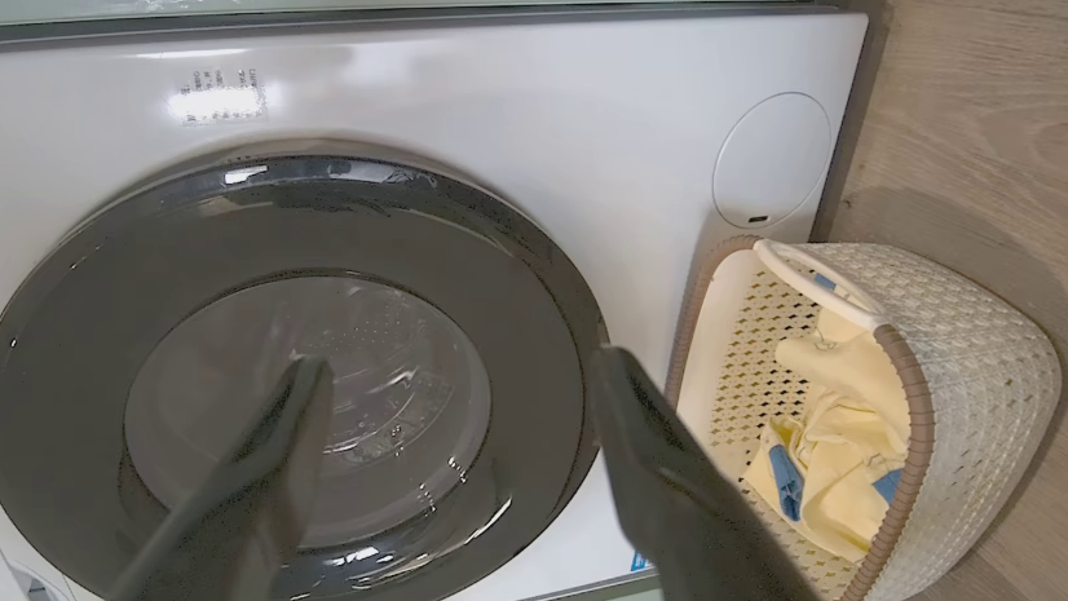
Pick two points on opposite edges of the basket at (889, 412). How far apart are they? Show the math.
Real size: about 24.1 cm
Edge pixels: (750, 236), (983, 530)
Apparent size = sqrt((983 - 750)^2 + (530 - 236)^2) = 375 px
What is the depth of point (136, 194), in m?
0.371
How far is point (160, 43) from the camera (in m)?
0.364
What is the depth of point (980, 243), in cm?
43.4
